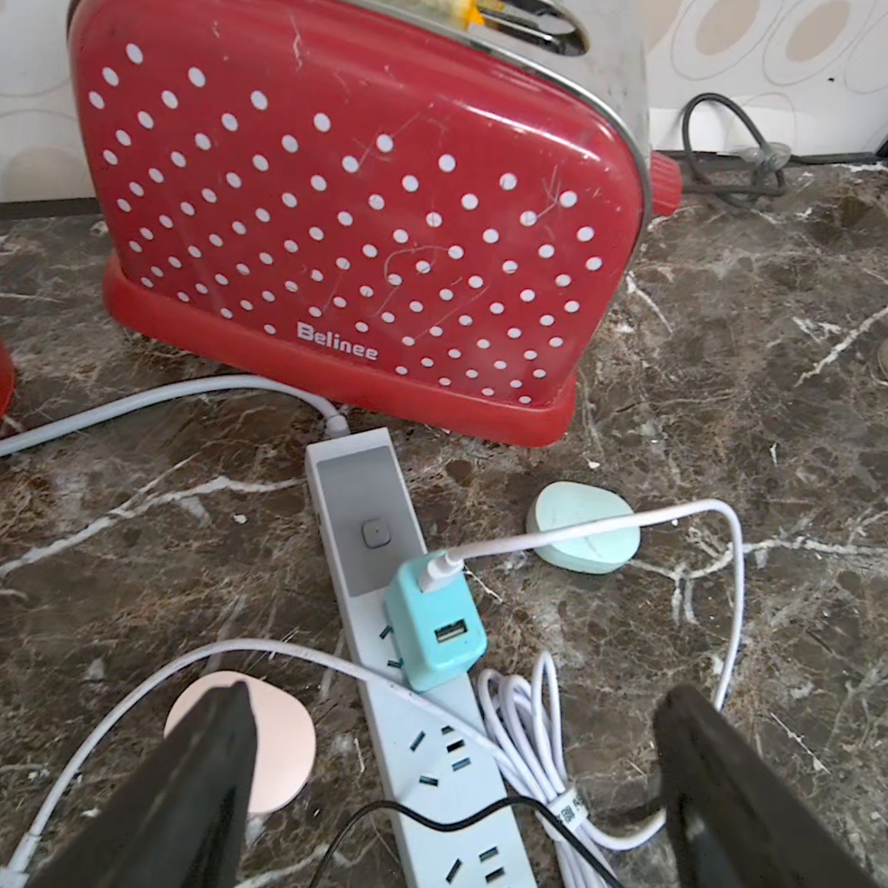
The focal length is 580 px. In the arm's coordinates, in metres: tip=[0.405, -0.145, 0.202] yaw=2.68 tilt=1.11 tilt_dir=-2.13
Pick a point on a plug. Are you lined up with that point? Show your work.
Plug: at (431, 617)
Where the gripper would land if it went straight down: (359, 796)
Gap right in the picture ≈ 0.016 m
Gap up in the picture ≈ 0.048 m
Picture right, in the arm's axes = (cos(yaw), sin(yaw)) = (cos(2.68), sin(2.68)) = (-0.895, 0.445)
Picture up, in the arm's axes = (-sin(yaw), cos(yaw)) = (-0.445, -0.895)
Move = gap right · picture right + gap up · picture up = 0.016 · (-0.895, 0.445) + 0.048 · (-0.445, -0.895) = (-0.036, -0.036) m
Target = tip + move = (0.405, -0.145) + (-0.036, -0.036) = (0.369, -0.181) m
Distance to move = √((-0.036)² + (-0.036)²) = 0.051 m
Lined up (within 0.02 m)? 0.051 ≥ 0.02, so no
